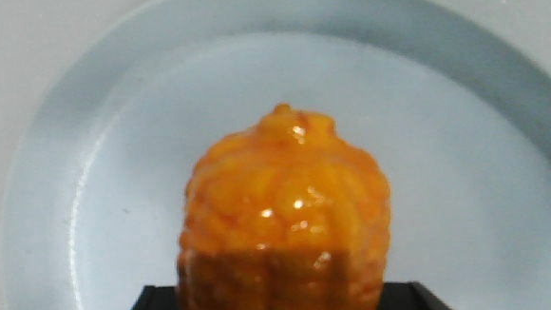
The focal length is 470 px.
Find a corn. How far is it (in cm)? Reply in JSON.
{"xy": [286, 262], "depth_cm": 8.2}
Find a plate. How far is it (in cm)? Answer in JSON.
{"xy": [467, 166], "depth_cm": 12.6}
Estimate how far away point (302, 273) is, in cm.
8.3
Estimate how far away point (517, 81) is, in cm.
11.7
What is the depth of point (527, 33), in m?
0.115
